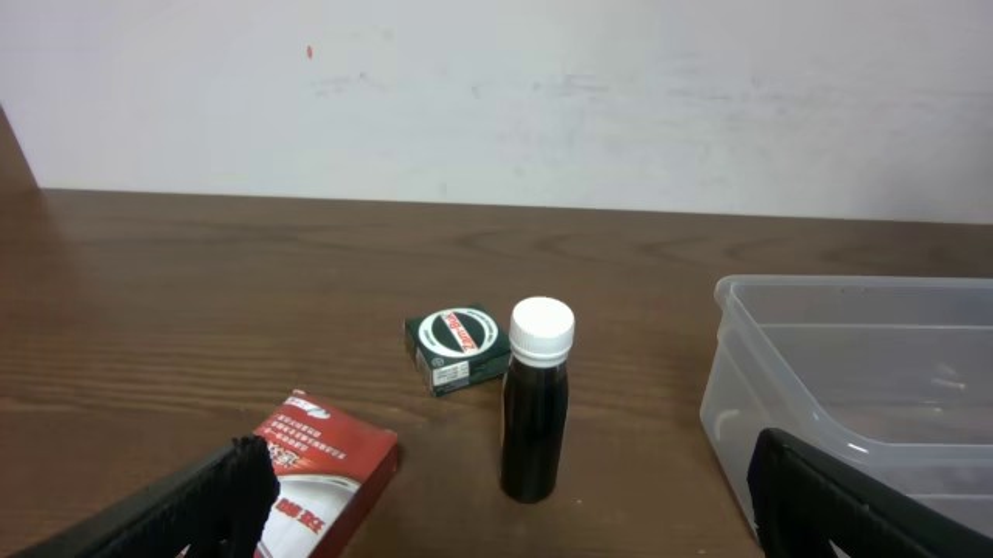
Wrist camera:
Operator: How much lateral travel brings the tool tip in line with the bottle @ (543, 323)?
a. right 2.0 centimetres
b. left 2.0 centimetres
Robot: a
Operator: Would the gripper have to move left or right to meet the small green box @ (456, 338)?
a. right
b. left
Robot: b
Operator: How far should the end effector advance along its axis to be level with the bottle?
a. 8.7 centimetres
b. 6.0 centimetres
c. 12.7 centimetres
Robot: c
Operator: Please estimate how far the small green box lies ahead of the gripper tips along its pointing axis.
a. 14.1 centimetres
b. 8.8 centimetres
c. 5.5 centimetres
d. 22.7 centimetres
Robot: d
